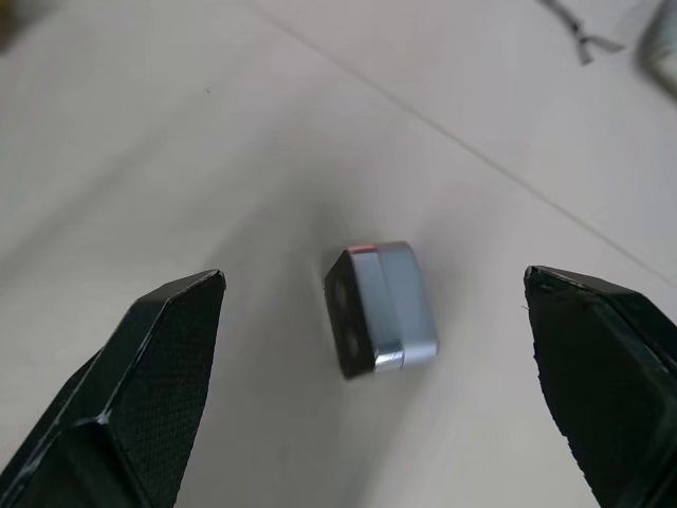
(1) What's the z-distance of the spot at pixel (197, 356) from the camera? [inches]
Solution: 3.2
(2) Pick the nearer of the spot at pixel (388, 352) and the spot at pixel (134, 346).
Solution: spot at pixel (134, 346)
(3) Which of the spot at pixel (169, 395) or the spot at pixel (387, 266) is the shorter distance from the camera?
Solution: spot at pixel (169, 395)
(4) How far is the spot at pixel (197, 356) from the spot at pixel (387, 266)? [inches]
Solution: 3.6
